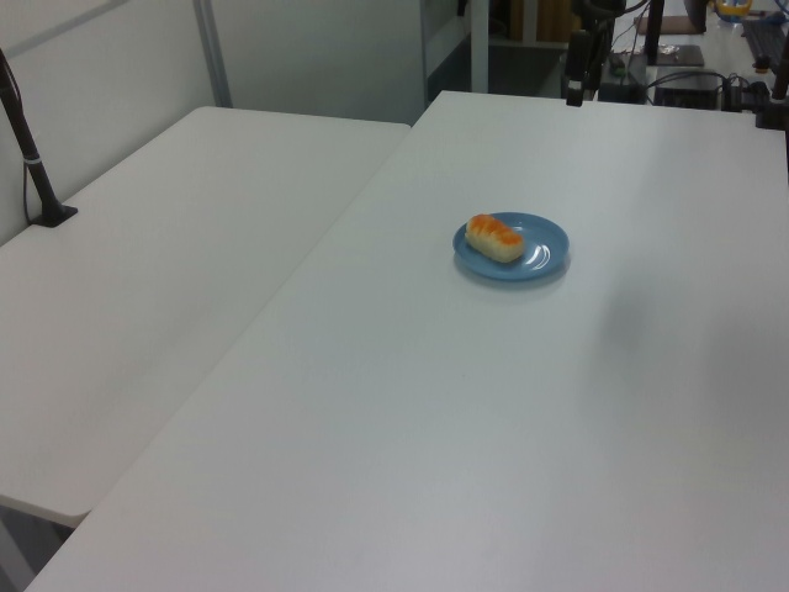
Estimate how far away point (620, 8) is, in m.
0.989
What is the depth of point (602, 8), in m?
0.981
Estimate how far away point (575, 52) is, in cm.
98.7
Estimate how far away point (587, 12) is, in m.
0.989
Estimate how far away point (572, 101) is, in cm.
103.4
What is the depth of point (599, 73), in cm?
109.7
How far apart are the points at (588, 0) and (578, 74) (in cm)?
9.4
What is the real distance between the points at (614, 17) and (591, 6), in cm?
3.6
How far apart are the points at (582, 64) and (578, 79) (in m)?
0.027
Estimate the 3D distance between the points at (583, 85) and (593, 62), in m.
0.032
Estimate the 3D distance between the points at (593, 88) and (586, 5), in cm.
15.1
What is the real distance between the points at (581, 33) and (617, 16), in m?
0.060
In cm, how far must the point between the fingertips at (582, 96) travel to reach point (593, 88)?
4.4
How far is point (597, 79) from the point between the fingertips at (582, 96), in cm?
4.7
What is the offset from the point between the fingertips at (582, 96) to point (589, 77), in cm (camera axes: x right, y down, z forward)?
1.7, -3.6, 2.6
